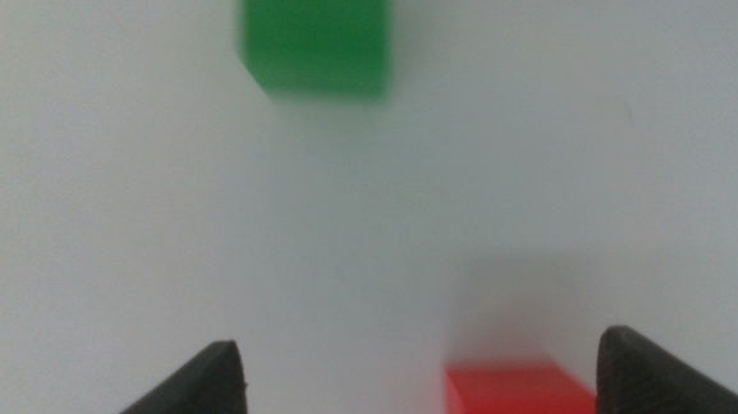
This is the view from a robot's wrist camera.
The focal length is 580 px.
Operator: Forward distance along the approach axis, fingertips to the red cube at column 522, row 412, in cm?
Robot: 4.1 centimetres
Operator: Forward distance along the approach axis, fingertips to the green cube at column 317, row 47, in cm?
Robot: 10.7 centimetres
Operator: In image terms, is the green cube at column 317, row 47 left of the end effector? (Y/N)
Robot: Y
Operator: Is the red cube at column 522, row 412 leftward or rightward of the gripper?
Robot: right
